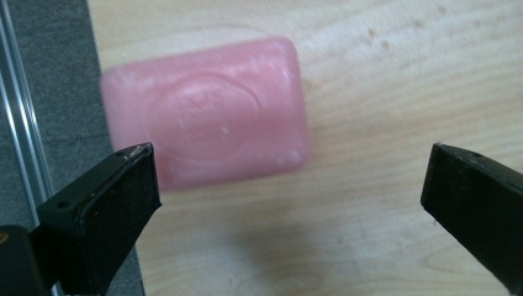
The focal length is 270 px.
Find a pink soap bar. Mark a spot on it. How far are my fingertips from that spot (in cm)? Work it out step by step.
Where the fingertips would meet: at (285, 163), depth: about 11.2 cm
Pink soap bar: at (210, 102), depth: about 10.5 cm
Ahead = object depth - fingertip depth = 10.5 - 11.2 = -0.7 cm
Right of the fingertips: about -3.0 cm
Down from the fingertips: about -2.4 cm
Distance = sqrt(ahead^2 + right^2 + down^2) = sqrt((-0.7)^2 + (-3.0)^2 + (-2.4)^2) = 3.9 cm
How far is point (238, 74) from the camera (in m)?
0.103
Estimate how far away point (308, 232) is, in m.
0.135
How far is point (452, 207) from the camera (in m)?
0.075
